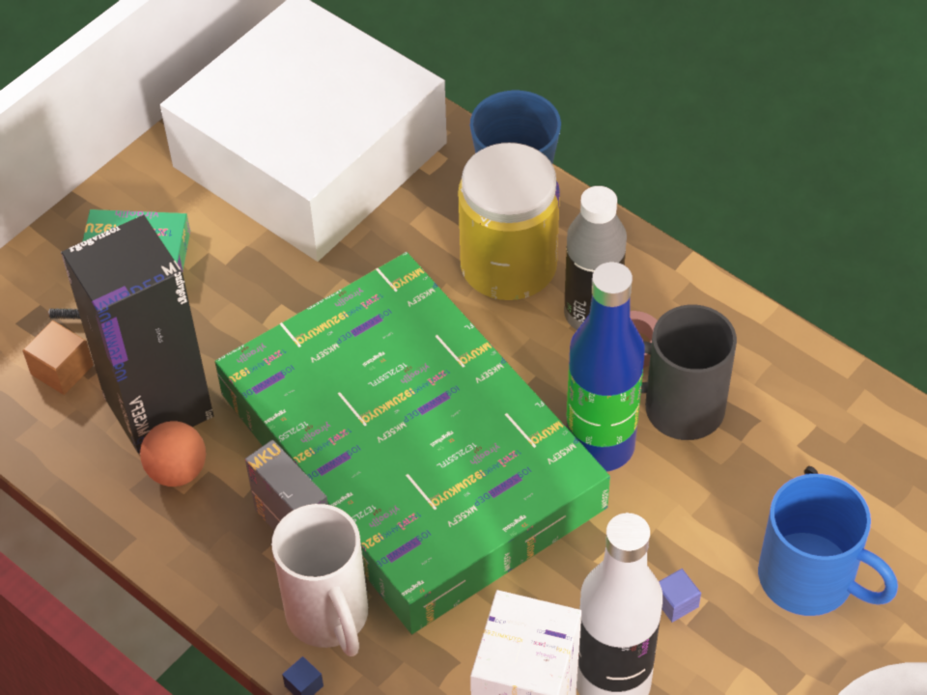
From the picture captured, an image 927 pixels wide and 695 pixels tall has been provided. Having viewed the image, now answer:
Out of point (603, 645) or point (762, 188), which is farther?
point (762, 188)

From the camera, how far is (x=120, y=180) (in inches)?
73.05

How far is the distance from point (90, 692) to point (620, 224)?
0.665 meters

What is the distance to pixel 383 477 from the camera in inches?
62.82

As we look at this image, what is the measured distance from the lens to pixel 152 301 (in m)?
1.535

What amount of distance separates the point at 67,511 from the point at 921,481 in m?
0.720

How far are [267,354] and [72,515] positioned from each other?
21.2cm

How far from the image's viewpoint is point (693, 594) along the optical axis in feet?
5.108

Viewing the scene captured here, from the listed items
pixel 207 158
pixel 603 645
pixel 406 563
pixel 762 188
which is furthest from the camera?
pixel 762 188

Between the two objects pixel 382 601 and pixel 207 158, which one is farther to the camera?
pixel 207 158

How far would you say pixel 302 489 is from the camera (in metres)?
1.556

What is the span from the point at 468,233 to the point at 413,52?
5.139 ft

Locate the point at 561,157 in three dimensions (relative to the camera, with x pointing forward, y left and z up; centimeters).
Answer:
(308.4, -15.5, 30.0)

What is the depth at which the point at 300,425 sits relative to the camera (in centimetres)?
162.7

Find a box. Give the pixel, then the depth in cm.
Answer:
(139, 328), 155.1 cm

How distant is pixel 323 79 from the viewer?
180.7 centimetres

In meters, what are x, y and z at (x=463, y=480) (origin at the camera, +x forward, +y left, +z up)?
(1.593, 0.000, -0.108)

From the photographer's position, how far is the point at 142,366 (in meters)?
1.589

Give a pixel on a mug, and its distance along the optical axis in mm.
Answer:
(326, 597), 1499 mm
